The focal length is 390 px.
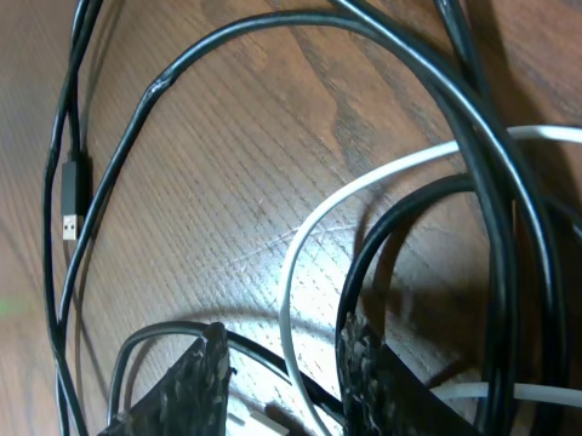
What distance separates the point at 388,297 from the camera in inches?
4.34

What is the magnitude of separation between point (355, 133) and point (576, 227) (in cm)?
5.8

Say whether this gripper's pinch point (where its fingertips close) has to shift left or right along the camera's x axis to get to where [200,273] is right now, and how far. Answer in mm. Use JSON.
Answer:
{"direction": "left", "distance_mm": 30}

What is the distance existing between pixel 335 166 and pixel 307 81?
3.0 cm

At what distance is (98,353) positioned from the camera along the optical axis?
187mm

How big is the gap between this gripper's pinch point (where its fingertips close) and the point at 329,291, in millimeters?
32

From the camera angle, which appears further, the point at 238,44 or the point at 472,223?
the point at 238,44

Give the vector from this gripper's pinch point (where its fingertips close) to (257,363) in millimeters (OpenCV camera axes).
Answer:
(-7, 16, 39)

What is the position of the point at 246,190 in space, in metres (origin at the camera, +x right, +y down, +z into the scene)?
(-0.016, -0.010, 0.138)

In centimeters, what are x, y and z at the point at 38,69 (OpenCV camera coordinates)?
(-15.1, -8.9, 22.6)

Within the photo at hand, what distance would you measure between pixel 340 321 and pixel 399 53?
2.93 inches

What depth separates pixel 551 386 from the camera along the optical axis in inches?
3.34

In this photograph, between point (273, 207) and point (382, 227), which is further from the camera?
point (273, 207)

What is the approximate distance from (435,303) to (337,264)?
0.03m

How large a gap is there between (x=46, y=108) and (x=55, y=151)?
0.03 m

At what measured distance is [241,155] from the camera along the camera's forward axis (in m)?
0.14

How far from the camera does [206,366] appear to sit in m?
0.07

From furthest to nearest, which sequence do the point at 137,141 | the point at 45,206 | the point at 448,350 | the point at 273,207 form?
the point at 45,206 → the point at 137,141 → the point at 273,207 → the point at 448,350

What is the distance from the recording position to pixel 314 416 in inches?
4.67

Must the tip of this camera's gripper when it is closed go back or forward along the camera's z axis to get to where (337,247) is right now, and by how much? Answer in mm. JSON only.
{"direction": "forward", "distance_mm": 24}

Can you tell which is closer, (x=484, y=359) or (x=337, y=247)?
(x=484, y=359)

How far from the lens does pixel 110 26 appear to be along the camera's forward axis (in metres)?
0.18

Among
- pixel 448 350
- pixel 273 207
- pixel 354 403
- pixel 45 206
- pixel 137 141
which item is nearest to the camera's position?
pixel 354 403

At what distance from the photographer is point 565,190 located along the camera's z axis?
89 mm

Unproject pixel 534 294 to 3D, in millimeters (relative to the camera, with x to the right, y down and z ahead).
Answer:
(55, 17, 91)

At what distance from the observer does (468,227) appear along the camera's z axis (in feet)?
0.33

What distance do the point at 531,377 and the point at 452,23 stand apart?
8.5cm
